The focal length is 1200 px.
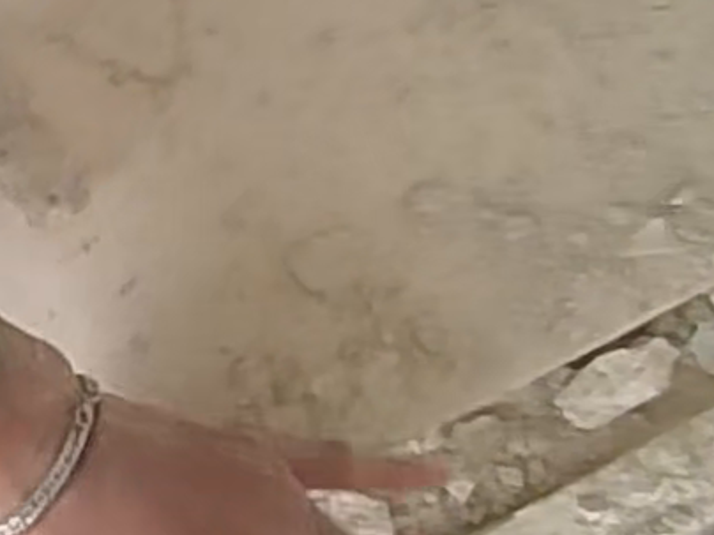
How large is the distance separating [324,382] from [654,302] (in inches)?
5.28

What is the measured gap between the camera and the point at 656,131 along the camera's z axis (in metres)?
0.49

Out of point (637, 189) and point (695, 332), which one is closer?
point (637, 189)

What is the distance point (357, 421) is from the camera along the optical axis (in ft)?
1.55

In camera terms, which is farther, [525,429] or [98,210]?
[525,429]

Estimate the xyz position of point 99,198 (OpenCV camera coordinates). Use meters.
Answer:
(-0.103, -0.027, 0.471)

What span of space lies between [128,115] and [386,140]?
10.5cm

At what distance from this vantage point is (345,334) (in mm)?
477

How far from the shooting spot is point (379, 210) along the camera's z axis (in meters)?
0.48

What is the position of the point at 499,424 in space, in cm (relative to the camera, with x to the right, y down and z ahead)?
(6.1, 6.8, 53.8)

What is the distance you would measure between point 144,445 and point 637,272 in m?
0.21

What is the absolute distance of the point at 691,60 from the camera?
1.633 ft

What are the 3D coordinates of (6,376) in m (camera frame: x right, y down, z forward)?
(-0.111, 0.035, 0.376)

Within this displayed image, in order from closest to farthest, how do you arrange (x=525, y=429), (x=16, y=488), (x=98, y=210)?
(x=16, y=488) < (x=98, y=210) < (x=525, y=429)

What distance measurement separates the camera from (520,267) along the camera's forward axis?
0.48 meters

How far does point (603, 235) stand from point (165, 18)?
197mm

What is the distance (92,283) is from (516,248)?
169 mm

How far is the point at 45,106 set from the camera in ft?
1.54

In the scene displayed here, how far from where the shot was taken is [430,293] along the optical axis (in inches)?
18.89

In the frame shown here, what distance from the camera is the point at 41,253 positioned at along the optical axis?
1.538 feet

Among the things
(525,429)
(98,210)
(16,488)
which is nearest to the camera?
(16,488)

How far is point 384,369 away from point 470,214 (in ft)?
0.23
